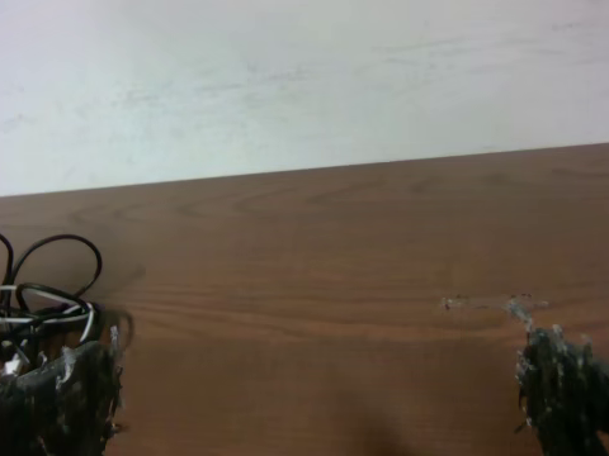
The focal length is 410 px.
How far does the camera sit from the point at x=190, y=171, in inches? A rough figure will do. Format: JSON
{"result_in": 27}

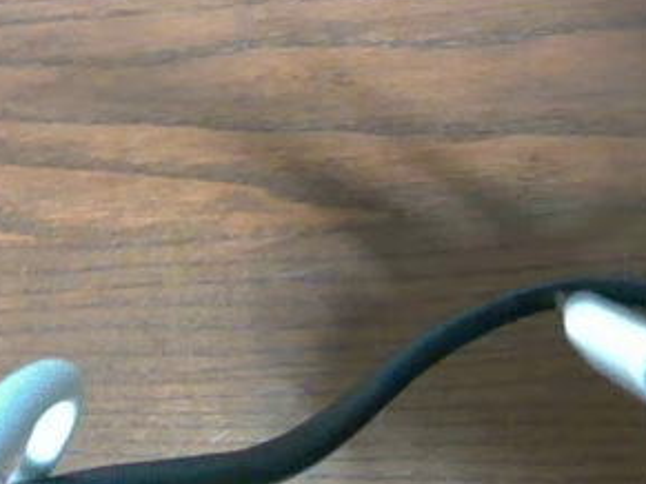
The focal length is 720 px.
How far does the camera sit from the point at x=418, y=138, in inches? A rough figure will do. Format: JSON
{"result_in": 7}

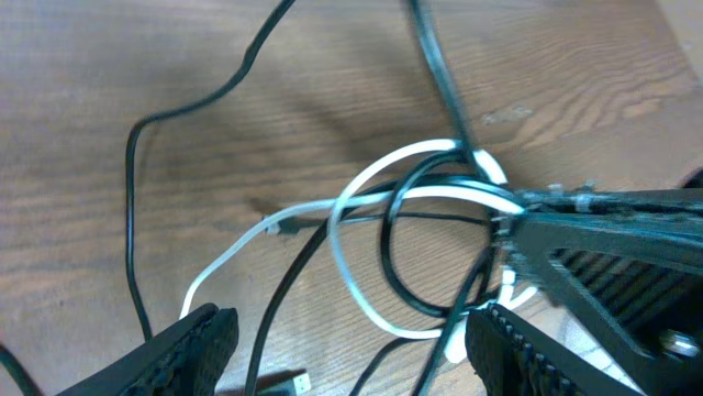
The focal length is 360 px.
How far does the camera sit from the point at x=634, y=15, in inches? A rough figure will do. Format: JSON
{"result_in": 24}

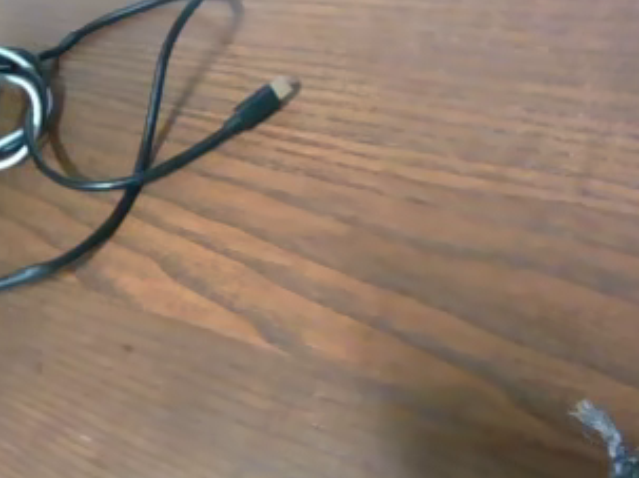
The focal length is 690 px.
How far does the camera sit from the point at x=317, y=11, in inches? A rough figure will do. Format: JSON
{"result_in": 12}

